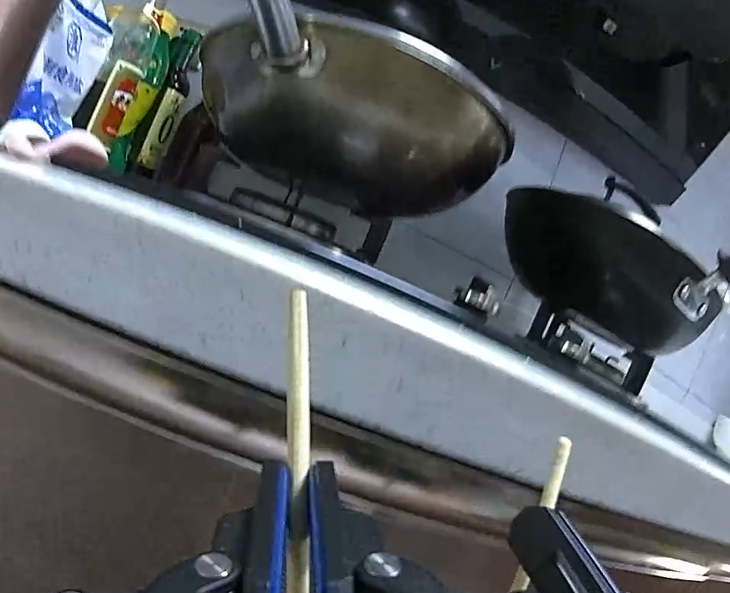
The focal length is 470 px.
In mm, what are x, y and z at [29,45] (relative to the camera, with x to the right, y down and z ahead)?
(-235, -197, 242)

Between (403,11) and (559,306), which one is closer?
(559,306)

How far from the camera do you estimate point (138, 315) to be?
15.5 cm

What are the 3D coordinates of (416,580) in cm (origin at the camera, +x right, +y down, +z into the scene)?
(1.1, 5.0, 7.2)

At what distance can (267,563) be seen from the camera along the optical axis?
0.076 metres

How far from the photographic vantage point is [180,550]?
178mm

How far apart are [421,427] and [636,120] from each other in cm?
77.8

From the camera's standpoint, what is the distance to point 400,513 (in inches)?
7.43

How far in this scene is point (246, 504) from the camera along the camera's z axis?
178mm

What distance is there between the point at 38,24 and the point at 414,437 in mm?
372

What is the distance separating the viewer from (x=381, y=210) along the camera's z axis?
460 mm

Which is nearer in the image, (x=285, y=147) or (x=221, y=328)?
(x=221, y=328)

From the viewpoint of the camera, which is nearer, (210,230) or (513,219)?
(210,230)

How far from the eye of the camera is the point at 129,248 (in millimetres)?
151

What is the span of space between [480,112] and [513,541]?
319 millimetres

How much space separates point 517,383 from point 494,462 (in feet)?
0.120

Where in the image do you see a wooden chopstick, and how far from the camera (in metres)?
(298, 385), 0.125 metres

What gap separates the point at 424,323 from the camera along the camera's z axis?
175mm
